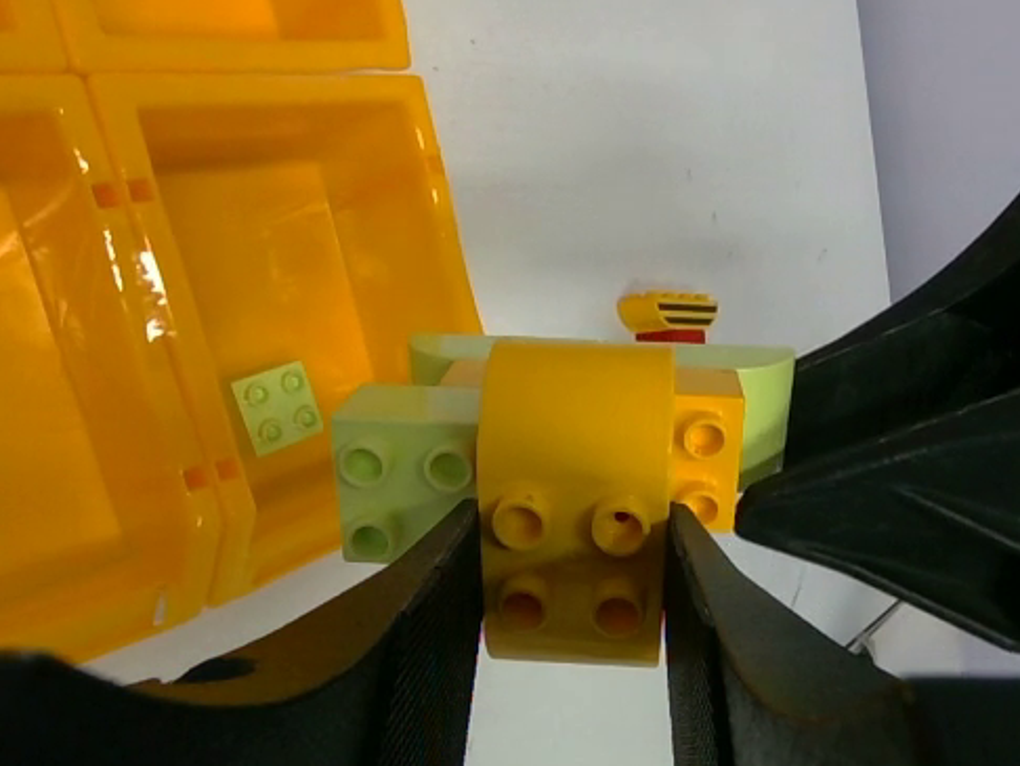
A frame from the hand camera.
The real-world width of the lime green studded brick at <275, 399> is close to 0.029 m.
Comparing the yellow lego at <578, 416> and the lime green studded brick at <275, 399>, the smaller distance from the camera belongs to the yellow lego.
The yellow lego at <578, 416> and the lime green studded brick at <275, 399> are 0.237 m apart.
